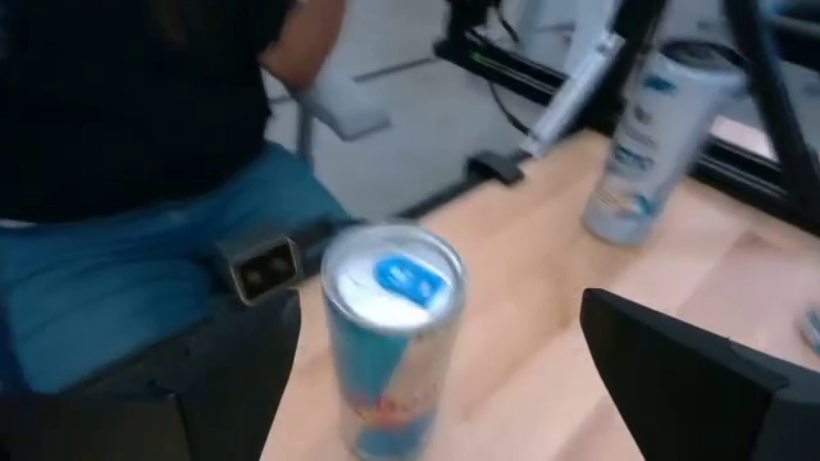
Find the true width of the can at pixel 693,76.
Around 2.3in.
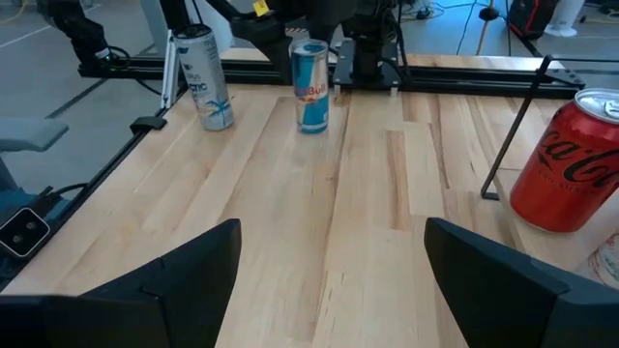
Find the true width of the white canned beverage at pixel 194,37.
Around 2.2in.
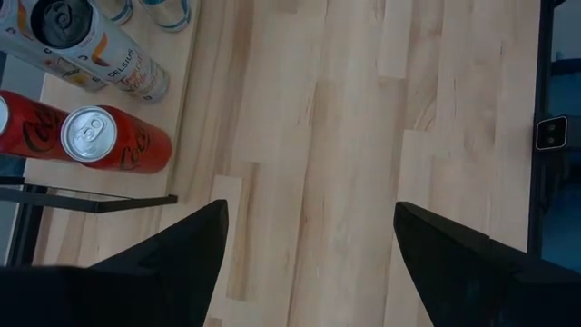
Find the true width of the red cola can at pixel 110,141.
Around 2.3in.
